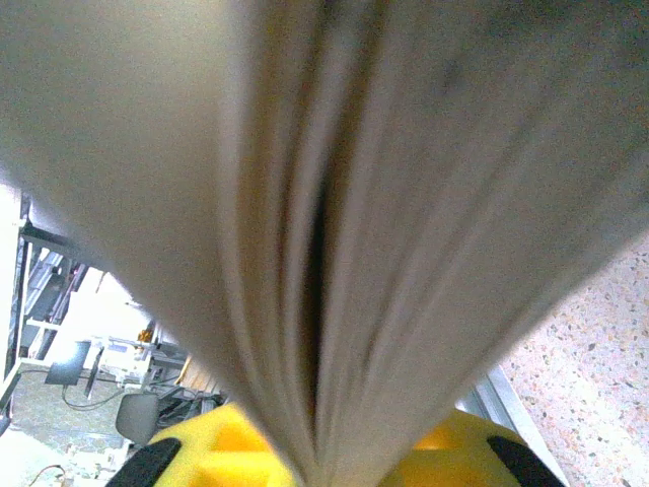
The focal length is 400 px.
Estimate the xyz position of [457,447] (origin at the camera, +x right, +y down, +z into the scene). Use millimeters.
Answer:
(20, 31, 61)

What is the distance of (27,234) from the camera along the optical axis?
464 millimetres

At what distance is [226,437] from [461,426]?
1.58 inches

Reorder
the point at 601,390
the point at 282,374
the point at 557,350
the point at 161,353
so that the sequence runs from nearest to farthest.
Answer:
the point at 282,374, the point at 601,390, the point at 557,350, the point at 161,353

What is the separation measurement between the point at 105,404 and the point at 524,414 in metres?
3.440

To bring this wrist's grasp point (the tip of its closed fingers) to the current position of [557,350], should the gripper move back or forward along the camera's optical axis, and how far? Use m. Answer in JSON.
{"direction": "forward", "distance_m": 0.169}

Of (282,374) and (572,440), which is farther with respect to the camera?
(572,440)

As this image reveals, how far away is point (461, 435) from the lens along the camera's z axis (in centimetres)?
6.3

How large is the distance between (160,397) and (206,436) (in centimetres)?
350.1

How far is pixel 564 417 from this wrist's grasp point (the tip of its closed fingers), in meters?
0.224

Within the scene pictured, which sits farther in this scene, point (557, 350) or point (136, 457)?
point (557, 350)

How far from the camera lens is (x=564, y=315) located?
0.870 ft

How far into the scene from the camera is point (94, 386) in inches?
119.91

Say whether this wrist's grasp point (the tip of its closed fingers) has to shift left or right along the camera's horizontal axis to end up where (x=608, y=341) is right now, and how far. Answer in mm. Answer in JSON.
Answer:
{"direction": "right", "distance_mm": 168}

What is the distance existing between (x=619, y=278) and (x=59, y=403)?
3.539 metres

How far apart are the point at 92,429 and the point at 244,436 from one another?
3.470 metres

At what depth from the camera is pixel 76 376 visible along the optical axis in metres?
3.020

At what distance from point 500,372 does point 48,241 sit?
50.6 cm

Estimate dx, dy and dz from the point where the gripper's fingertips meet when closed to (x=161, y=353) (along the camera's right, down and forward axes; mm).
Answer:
(-1469, 912, 3437)

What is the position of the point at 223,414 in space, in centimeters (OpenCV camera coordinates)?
(-1.8, 3.0, 7.0)

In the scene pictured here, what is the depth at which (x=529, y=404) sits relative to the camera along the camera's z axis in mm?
267

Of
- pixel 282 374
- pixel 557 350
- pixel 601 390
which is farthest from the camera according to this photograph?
pixel 557 350

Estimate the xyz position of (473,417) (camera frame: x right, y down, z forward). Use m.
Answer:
(0.026, 0.030, 0.069)

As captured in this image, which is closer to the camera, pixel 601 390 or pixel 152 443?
pixel 152 443

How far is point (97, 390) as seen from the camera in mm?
3032

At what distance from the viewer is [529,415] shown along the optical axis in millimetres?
265

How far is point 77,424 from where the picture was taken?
280.7 cm
